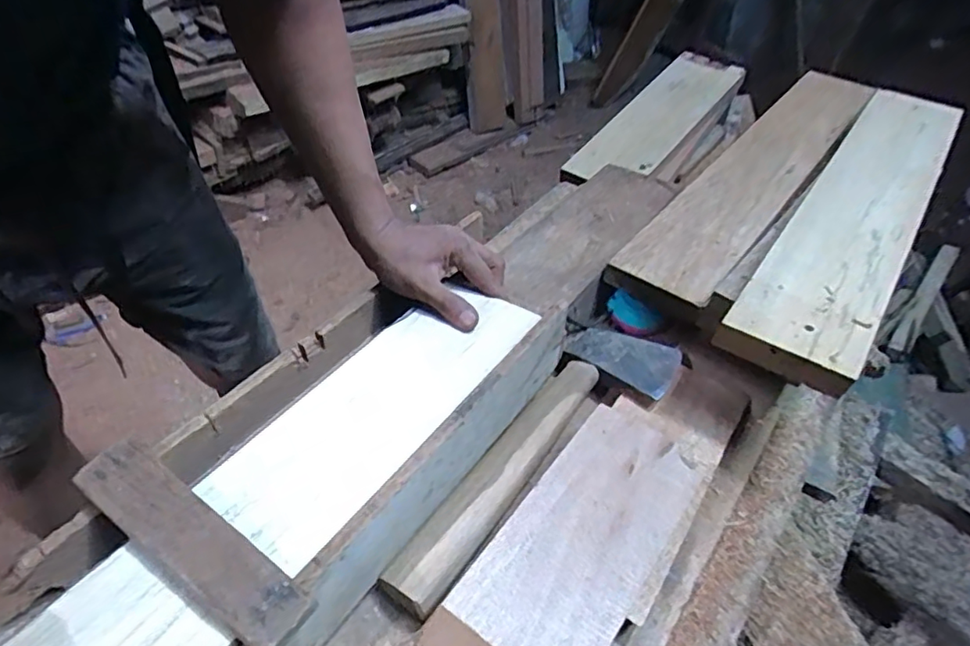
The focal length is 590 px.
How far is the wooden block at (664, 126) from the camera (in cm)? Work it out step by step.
Edges: (574, 183), (706, 58)
Physical span ≈ 26.9 cm
Apparent span = √((706 − 574)² + (183 − 58)²) = 182 px
Distance = focal length × physical span ÷ apparent span = 590 × 26.9 ÷ 182 = 87.2 cm
